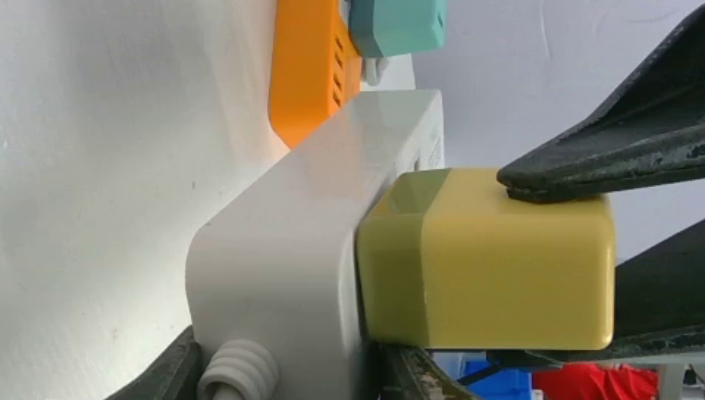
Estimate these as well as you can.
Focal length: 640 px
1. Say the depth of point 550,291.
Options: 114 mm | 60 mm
114 mm
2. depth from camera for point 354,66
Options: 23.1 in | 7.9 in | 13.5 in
13.5 in
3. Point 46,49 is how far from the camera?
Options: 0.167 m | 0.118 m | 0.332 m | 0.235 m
0.167 m
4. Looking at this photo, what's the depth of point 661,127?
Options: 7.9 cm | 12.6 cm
12.6 cm
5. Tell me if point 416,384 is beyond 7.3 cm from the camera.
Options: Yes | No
Yes
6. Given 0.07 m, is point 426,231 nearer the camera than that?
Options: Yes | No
No
